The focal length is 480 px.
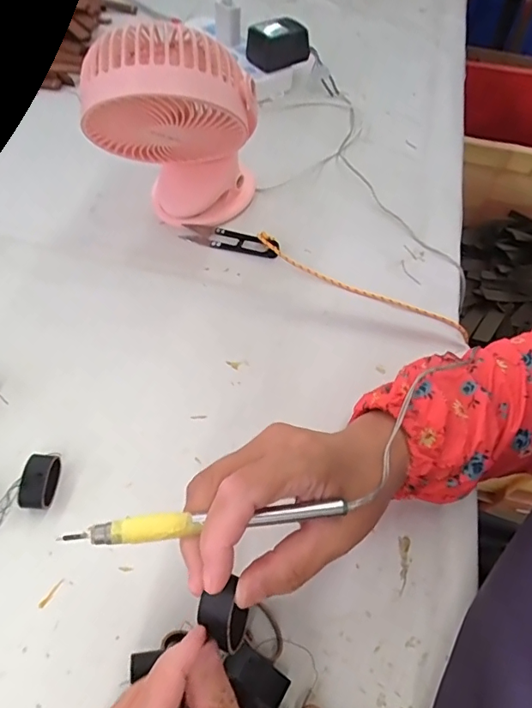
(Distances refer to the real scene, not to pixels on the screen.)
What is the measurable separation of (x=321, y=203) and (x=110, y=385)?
1.000ft

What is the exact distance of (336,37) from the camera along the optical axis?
0.71m

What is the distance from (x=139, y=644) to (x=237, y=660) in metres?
0.06

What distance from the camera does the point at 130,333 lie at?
16.64 inches

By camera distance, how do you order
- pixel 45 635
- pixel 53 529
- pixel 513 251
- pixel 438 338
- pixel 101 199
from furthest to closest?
pixel 513 251 > pixel 101 199 > pixel 438 338 > pixel 53 529 > pixel 45 635

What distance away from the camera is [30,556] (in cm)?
32.7

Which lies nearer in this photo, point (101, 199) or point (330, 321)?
point (330, 321)

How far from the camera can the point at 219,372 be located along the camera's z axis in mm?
411

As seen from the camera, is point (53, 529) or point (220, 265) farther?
point (220, 265)

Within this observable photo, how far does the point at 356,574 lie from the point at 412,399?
5.07 inches

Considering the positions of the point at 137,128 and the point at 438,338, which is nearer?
the point at 137,128

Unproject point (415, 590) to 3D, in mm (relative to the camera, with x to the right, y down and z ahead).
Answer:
(102, 162, 328)

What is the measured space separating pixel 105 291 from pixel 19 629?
27.2 cm

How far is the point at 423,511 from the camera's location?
0.36 m

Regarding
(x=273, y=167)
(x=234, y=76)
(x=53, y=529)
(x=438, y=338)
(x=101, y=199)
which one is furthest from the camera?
(x=273, y=167)

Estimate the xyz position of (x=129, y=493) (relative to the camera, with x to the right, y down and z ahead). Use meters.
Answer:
(-0.101, 0.103, 0.353)

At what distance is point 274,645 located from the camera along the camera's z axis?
307 millimetres

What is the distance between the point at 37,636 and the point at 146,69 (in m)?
0.39

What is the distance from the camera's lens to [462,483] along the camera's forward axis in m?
0.31

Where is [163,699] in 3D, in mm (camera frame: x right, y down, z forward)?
(-43, 144, 199)

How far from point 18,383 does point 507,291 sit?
3.413 feet

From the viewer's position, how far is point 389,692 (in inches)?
11.59

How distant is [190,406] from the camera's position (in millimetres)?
392
